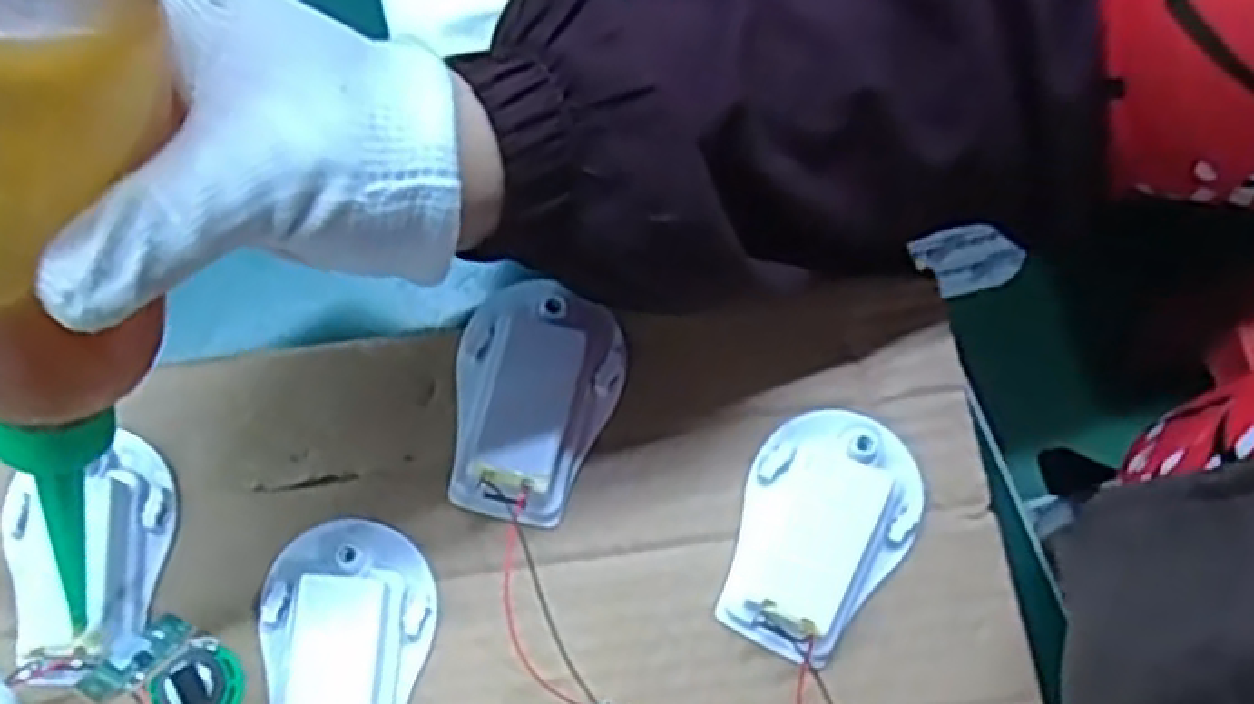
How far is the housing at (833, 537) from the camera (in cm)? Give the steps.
Opposite edges: (876, 419), (758, 645)
True size ≈ 8.0 cm
Size in the image = √((876 - 758)² + (645 - 419)²) = 255 px
Focal length ≈ 1110 px
Distance from the camera = focal length · true size / size in the image = 1110 · 8.0 / 255 = 34.8 cm
